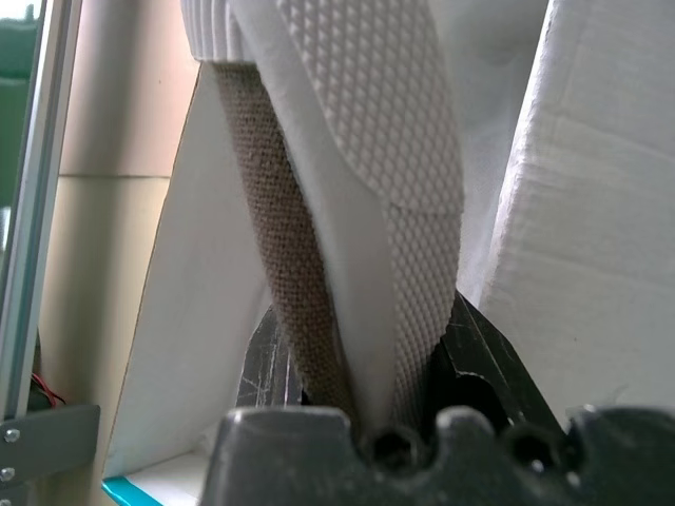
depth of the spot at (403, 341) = 6.2 centimeters
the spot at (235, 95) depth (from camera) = 6.1 centimeters
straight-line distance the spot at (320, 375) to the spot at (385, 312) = 1.4 centimeters
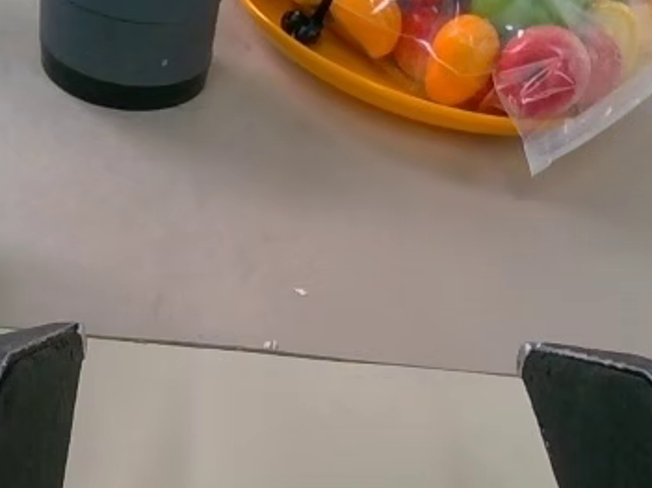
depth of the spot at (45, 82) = 28.4 centimeters
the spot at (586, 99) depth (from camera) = 31.9 centimeters
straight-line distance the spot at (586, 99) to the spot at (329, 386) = 18.0 centimeters
